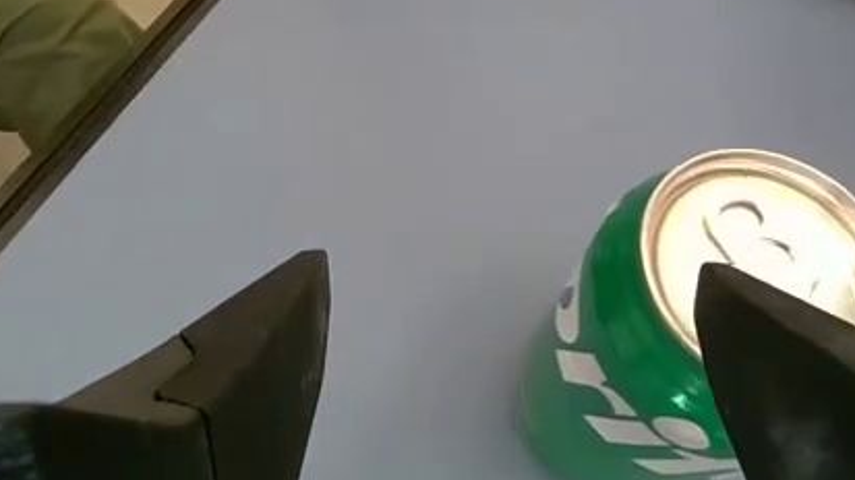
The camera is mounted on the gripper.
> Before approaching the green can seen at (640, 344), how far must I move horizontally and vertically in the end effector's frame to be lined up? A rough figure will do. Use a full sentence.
The in-plane displacement from the gripper axis to the green can seen at (640, 344) amounts to 26mm right and 22mm down.
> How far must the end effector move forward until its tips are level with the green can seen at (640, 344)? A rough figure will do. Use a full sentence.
To be level with the green can seen at (640, 344), the gripper must still advance 16mm.
